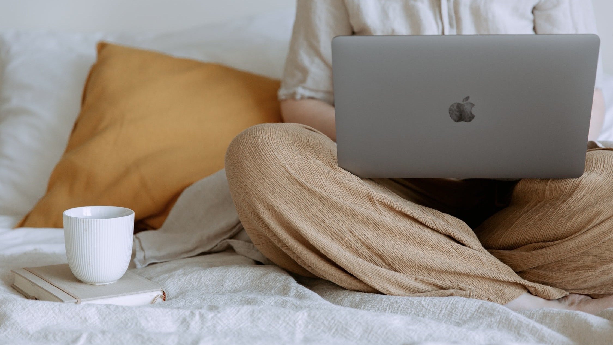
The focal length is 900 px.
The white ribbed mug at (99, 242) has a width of nine centimetres.
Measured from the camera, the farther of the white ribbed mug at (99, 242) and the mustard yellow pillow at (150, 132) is the mustard yellow pillow.
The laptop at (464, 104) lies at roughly one hundred centimetres from the camera.
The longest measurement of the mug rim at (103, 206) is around nine centimetres.
